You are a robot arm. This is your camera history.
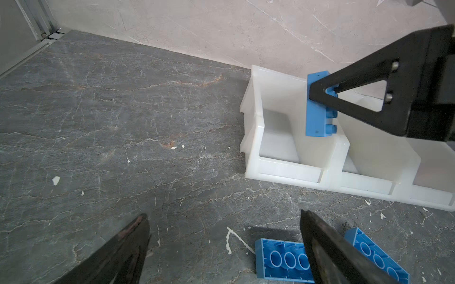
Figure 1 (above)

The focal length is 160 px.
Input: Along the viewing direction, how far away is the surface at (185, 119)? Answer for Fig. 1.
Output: roughly 27.6 cm
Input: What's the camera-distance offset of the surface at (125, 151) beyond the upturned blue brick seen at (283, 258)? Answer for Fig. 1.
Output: roughly 4.9 cm
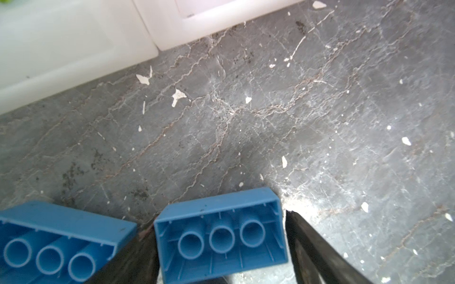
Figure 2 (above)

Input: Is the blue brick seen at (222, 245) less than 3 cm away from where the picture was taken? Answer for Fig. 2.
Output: no
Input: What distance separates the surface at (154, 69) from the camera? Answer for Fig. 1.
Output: roughly 34.1 cm
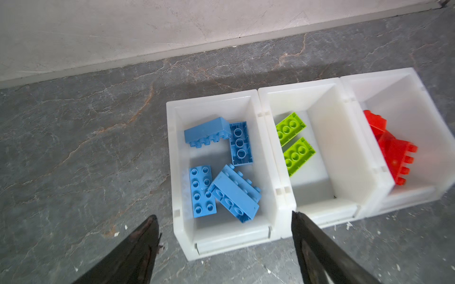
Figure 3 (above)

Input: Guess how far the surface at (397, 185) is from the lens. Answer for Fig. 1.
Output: roughly 23.4 cm
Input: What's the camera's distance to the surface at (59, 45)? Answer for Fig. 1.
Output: roughly 31.4 cm
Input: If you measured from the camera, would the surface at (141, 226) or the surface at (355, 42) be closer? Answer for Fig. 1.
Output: the surface at (141, 226)
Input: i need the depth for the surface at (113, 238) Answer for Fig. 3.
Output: roughly 22.4 cm
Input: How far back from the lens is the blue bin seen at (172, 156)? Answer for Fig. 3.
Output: roughly 18.3 cm
